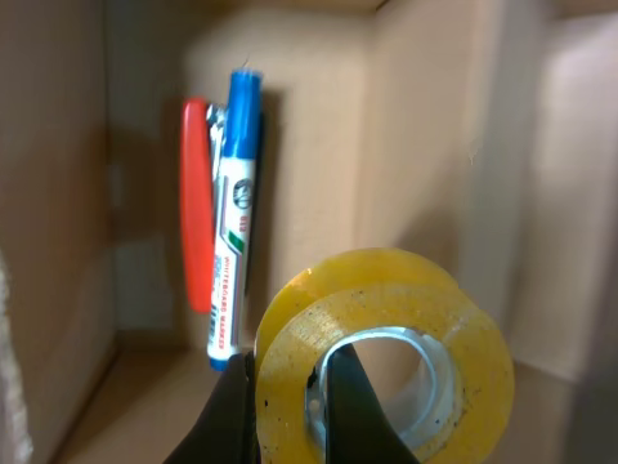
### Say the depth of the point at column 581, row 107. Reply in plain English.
Measured from the camera, the point at column 581, row 107 is 0.228 m away.

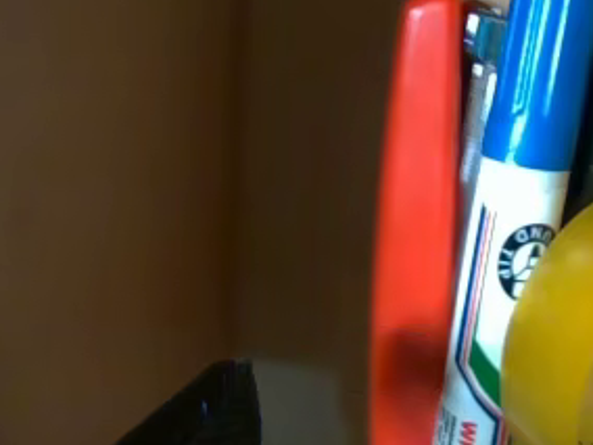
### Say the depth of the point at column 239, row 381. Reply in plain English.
Measured from the camera, the point at column 239, row 381 is 0.095 m away.

